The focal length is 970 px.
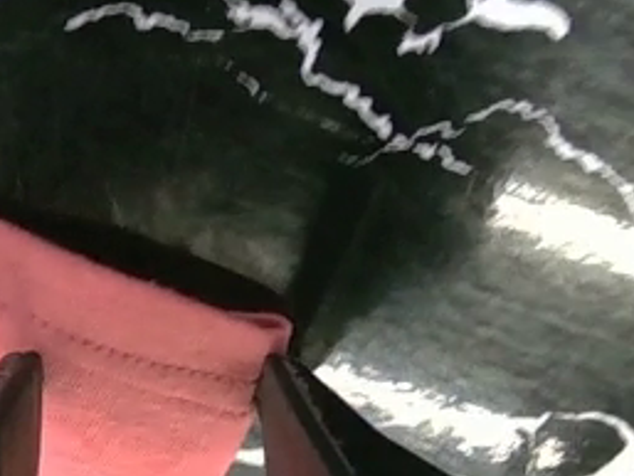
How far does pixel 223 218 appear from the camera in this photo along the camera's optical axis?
13.5 cm

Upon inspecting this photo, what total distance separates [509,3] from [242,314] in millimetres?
59

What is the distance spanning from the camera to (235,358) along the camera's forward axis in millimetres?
149

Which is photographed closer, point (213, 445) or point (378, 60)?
point (378, 60)

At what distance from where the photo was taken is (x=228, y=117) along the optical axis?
126 millimetres

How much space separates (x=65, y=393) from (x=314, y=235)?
0.172ft

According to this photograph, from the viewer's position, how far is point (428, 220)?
133 millimetres

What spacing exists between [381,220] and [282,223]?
1.3cm

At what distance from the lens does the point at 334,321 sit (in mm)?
145

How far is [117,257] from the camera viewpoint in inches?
5.55

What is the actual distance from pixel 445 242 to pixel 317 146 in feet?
0.07

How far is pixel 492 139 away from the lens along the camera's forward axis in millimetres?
125

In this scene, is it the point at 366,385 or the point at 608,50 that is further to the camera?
the point at 366,385

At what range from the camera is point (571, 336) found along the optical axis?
0.14 m

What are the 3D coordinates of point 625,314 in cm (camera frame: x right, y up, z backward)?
(4.1, -1.0, -14.0)

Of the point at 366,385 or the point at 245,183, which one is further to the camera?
the point at 366,385

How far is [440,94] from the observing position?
0.401 feet

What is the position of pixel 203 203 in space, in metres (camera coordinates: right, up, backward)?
(-0.016, 0.005, -0.134)

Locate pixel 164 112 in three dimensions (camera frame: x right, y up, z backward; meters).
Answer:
(-0.020, 0.017, -0.126)

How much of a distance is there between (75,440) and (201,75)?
0.240 ft
